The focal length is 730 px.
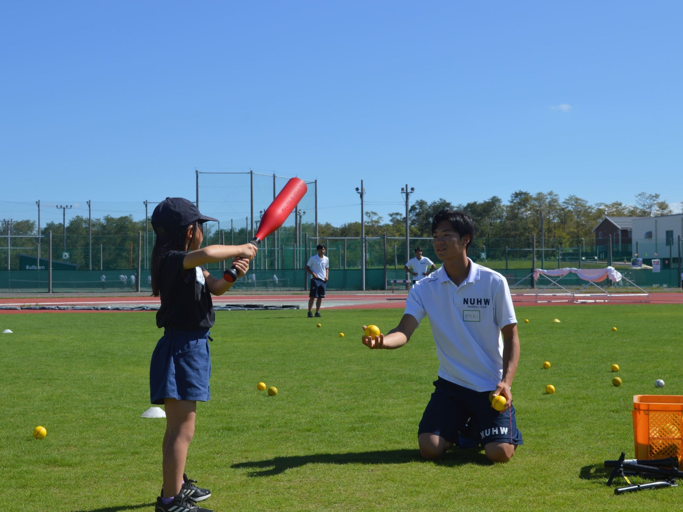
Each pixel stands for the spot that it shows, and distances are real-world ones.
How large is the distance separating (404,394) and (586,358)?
4.24m

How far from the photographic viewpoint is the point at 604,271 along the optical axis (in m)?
30.1

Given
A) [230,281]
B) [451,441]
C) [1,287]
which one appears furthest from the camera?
[1,287]

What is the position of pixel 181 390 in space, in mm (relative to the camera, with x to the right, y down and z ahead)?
(-930, 779, 4210)

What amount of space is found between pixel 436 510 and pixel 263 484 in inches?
47.9

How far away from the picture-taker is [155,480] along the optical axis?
4934 mm

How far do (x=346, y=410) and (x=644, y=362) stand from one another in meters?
5.36

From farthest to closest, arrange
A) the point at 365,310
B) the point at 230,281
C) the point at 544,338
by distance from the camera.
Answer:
1. the point at 365,310
2. the point at 544,338
3. the point at 230,281

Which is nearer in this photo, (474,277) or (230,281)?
(230,281)

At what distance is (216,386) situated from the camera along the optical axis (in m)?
8.72

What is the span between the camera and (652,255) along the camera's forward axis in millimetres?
54248

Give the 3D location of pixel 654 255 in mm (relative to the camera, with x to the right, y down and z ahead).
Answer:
(22922, -41, 53809)

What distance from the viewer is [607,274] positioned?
3096 centimetres

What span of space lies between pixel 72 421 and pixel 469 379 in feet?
12.2

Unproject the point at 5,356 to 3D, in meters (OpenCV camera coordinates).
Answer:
(-5.29, 1.58, 11.37)

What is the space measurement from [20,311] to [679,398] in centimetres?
2234

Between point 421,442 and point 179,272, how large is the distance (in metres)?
2.34

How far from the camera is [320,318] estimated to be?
19.2 metres

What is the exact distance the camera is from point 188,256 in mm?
4110

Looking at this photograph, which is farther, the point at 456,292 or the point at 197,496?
the point at 456,292

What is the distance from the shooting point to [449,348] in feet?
18.6

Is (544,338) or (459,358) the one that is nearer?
(459,358)

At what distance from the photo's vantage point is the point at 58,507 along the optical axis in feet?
14.3
